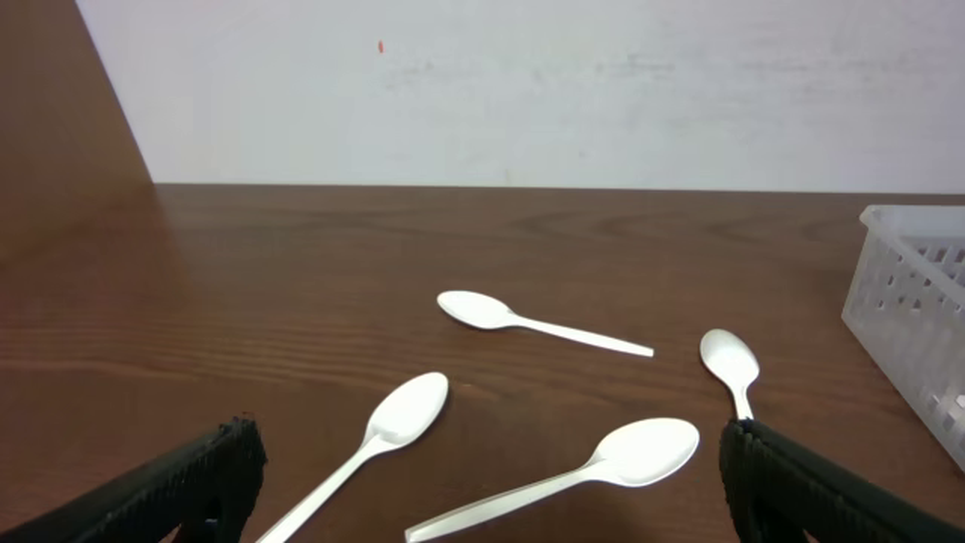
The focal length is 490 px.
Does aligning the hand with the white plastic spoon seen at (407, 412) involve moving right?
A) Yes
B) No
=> B) No
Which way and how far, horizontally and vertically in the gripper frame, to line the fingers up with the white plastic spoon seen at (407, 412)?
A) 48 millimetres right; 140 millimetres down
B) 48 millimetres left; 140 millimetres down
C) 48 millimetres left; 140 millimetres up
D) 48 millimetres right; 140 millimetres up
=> B) 48 millimetres left; 140 millimetres down
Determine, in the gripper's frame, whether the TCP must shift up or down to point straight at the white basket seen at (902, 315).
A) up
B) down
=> B) down
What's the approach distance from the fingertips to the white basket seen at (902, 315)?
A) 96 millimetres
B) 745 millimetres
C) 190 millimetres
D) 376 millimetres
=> C) 190 millimetres
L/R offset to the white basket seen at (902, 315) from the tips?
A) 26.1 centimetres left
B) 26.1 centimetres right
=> B) 26.1 centimetres right
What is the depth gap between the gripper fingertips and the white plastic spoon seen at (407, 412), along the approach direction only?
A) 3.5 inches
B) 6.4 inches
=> B) 6.4 inches
